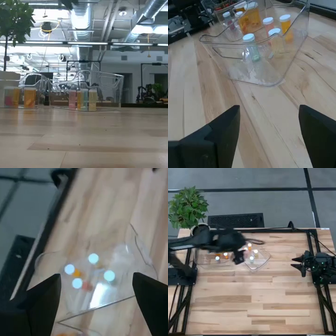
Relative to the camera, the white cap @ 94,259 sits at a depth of 385 mm.
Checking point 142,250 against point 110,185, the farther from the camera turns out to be point 110,185.
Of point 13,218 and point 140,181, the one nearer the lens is point 140,181.
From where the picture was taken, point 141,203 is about 462 mm away.
